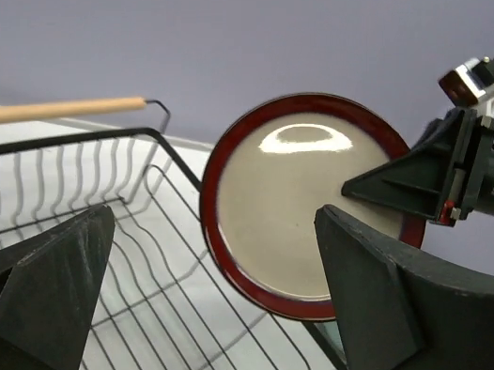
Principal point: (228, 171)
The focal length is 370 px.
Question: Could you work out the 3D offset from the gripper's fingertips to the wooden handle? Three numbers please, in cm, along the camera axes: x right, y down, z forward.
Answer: (-21.9, -7.7, 23.9)

